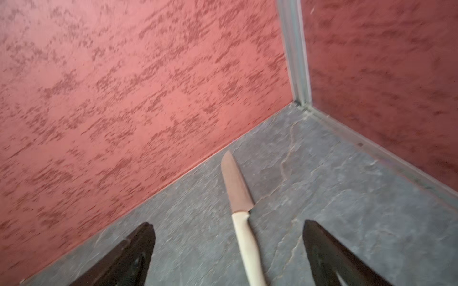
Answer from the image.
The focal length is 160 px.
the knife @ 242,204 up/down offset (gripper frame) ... 178 mm down.
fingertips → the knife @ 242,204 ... 263 mm.
